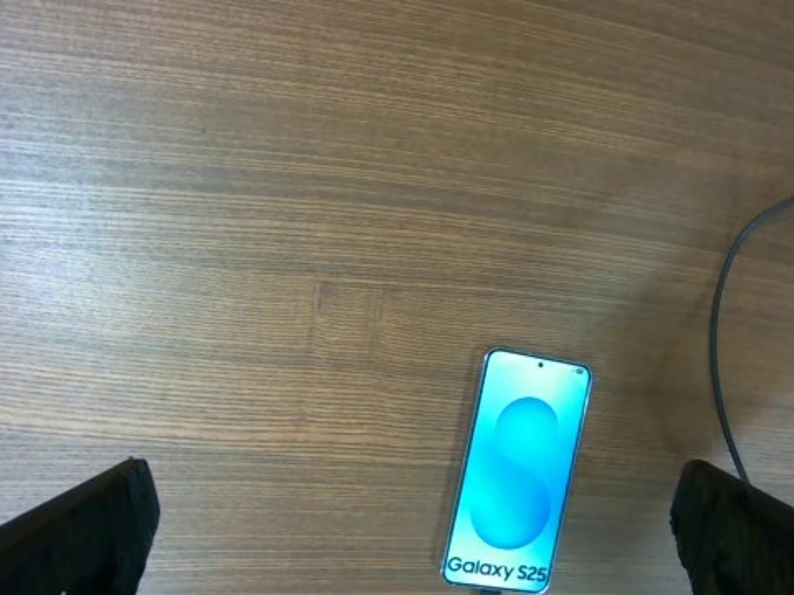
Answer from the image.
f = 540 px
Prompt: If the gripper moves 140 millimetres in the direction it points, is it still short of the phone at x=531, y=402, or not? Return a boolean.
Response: true

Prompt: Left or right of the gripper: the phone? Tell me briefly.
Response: Right for the phone.

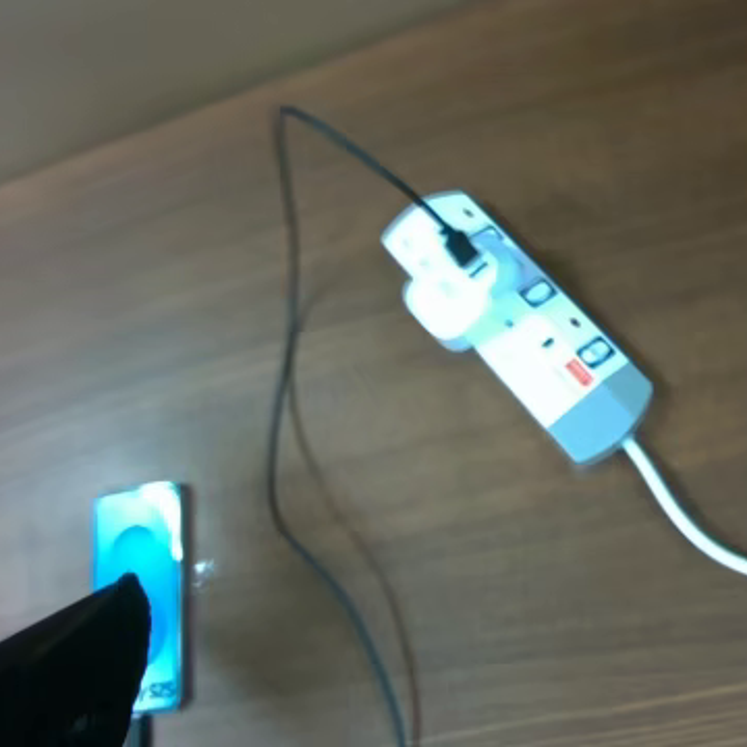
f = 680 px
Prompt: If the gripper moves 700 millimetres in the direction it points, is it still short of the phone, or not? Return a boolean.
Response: false

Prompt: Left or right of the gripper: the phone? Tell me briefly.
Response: Left for the phone.

